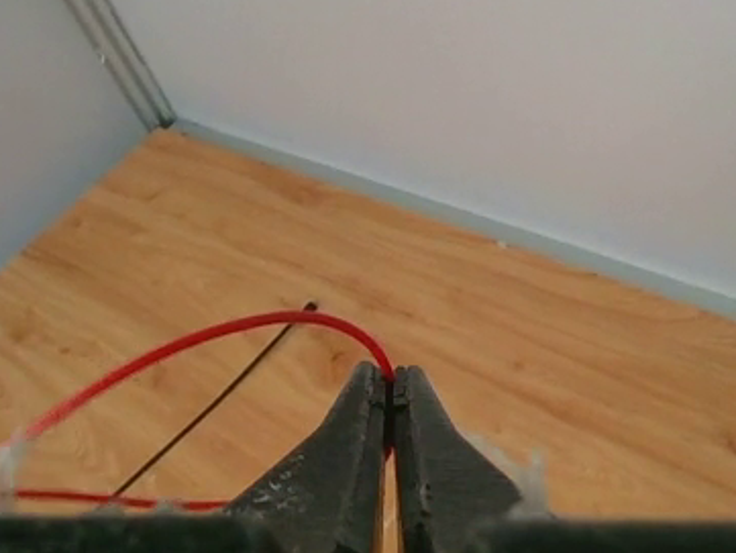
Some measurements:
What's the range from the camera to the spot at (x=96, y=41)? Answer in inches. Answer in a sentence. The z-distance from the camera to the spot at (x=96, y=41) is 34.8 in.
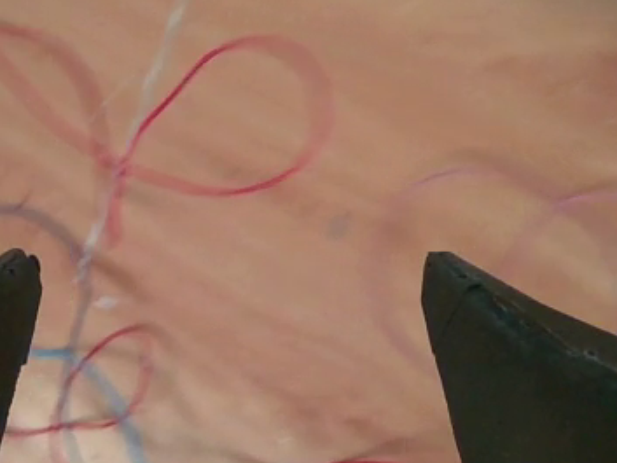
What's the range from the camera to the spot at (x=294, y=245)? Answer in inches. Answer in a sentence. The z-distance from the camera to the spot at (x=294, y=245) is 12.0 in.
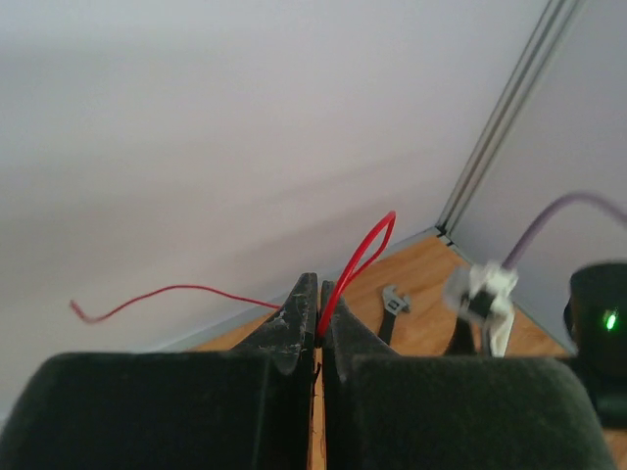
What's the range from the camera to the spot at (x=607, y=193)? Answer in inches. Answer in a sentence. The z-distance from the camera to the spot at (x=607, y=193) is 23.8 in.
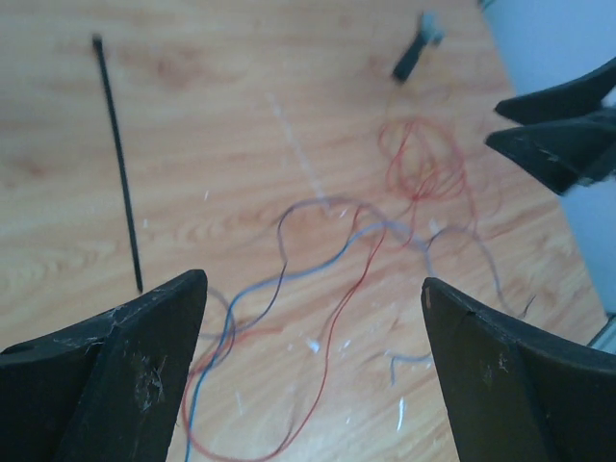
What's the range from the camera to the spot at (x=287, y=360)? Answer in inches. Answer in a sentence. The z-distance from the camera to the spot at (x=287, y=360) is 14.9 in.
